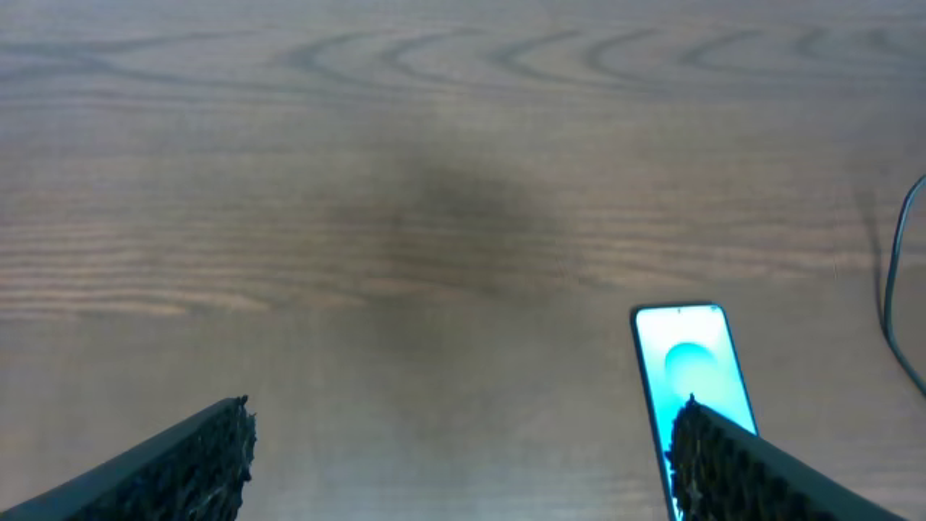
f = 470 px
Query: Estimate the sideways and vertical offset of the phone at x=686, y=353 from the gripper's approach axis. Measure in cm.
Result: right 16.8 cm; down 14.8 cm
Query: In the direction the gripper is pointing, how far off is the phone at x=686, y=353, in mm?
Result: 219 mm
